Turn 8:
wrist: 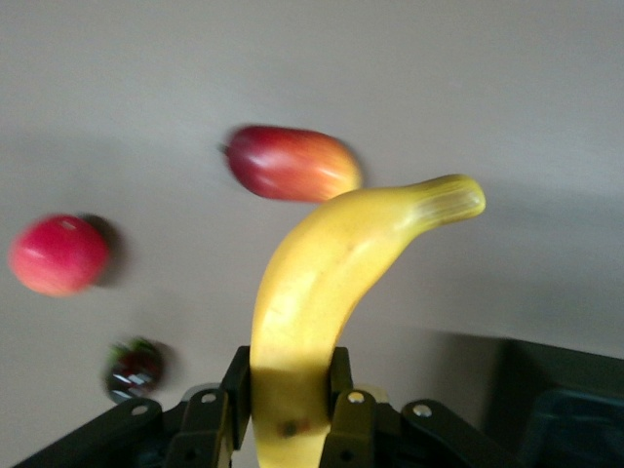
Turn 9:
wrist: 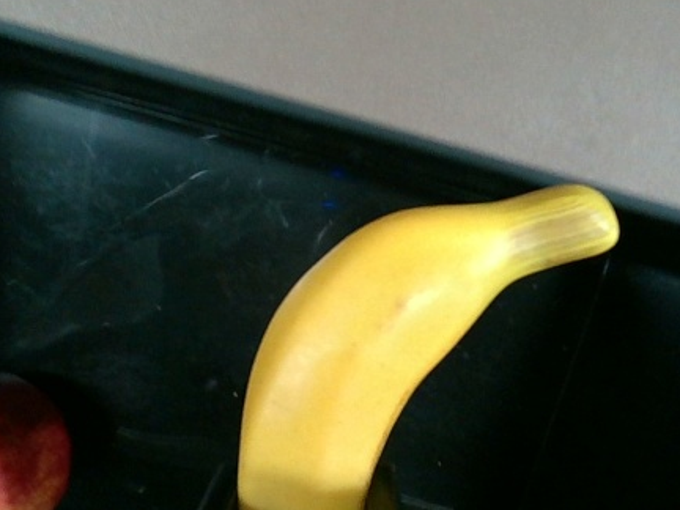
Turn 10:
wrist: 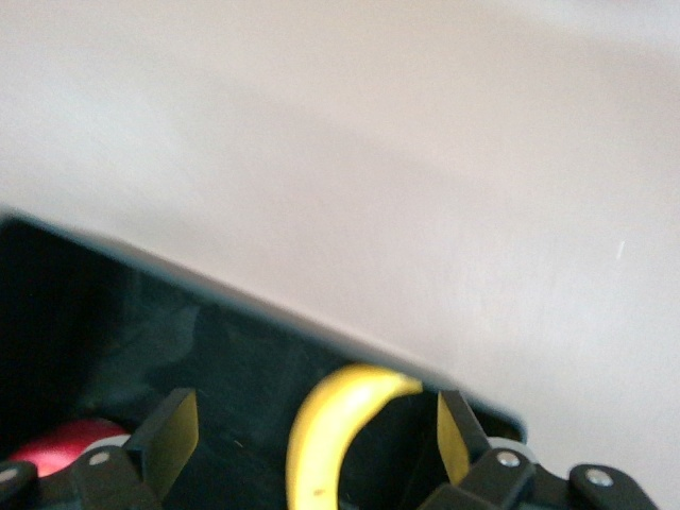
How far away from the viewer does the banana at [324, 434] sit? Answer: Seen from the camera, the banana at [324, 434] lies at a depth of 279 millimetres.
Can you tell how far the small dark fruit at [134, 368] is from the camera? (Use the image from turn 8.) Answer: Measured from the camera, the small dark fruit at [134, 368] is 382 millimetres away.
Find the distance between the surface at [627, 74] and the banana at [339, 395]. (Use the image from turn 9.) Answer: The straight-line distance between the surface at [627, 74] and the banana at [339, 395] is 196 millimetres.
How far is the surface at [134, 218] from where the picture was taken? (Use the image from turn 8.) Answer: As far as I can tell, the surface at [134, 218] is 396 millimetres from the camera.
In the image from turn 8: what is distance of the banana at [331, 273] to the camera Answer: The banana at [331, 273] lies at roughly 128 millimetres from the camera.
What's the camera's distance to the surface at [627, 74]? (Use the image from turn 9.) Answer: The estimated depth of the surface at [627, 74] from the camera is 247 millimetres.
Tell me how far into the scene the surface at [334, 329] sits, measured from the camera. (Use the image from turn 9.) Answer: The scene depth at the surface at [334, 329] is 128 millimetres.
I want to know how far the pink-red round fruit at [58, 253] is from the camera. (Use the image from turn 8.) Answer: The distance between the lens and the pink-red round fruit at [58, 253] is 346 millimetres.
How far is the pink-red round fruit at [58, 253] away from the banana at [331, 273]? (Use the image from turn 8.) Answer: The 3D distance between the pink-red round fruit at [58, 253] and the banana at [331, 273] comes to 325 millimetres.
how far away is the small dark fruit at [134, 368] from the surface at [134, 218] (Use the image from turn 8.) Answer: The 3D distance between the surface at [134, 218] and the small dark fruit at [134, 368] comes to 153 millimetres.
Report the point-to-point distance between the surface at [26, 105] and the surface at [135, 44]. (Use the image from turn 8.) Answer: The estimated distance from the surface at [135, 44] to the surface at [26, 105] is 136 millimetres.
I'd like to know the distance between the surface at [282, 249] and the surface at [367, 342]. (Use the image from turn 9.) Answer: In the real scene, the surface at [282, 249] and the surface at [367, 342] are separated by 138 millimetres, point to point.
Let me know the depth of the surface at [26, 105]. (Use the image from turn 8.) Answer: The z-distance from the camera to the surface at [26, 105] is 387 millimetres.
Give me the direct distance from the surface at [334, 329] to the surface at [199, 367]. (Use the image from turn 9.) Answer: The Euclidean distance from the surface at [334, 329] to the surface at [199, 367] measures 155 millimetres.
